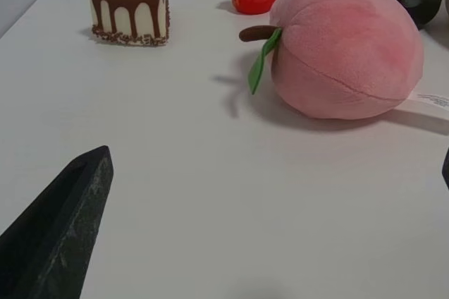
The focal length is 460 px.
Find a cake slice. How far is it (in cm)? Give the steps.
Position in the image: (129, 5)
Edge pixels: (91, 8), (168, 8)
Apparent size = 168 - 91 = 77 px
Actual size ~ 7.1 cm
Depth = focal length * actual size / apparent size = 460 * 7.1 / 77 = 42.4 cm
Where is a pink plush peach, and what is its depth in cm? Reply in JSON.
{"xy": [348, 51], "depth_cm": 27.9}
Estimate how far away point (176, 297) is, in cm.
22.2
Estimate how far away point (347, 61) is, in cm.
27.9
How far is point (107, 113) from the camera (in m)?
0.345
